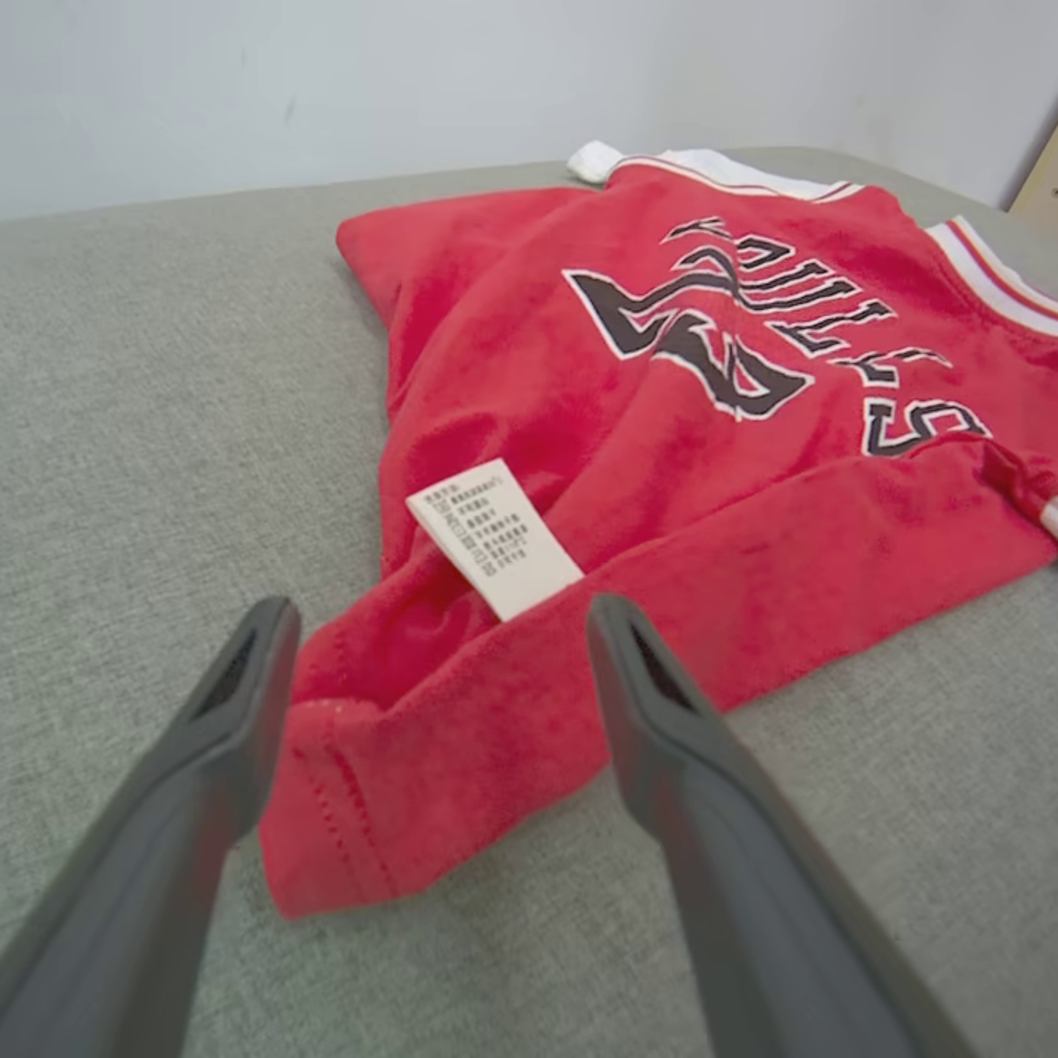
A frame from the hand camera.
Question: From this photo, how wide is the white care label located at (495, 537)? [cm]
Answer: 3.1 centimetres

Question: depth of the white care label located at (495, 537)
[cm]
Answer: 14.2 centimetres

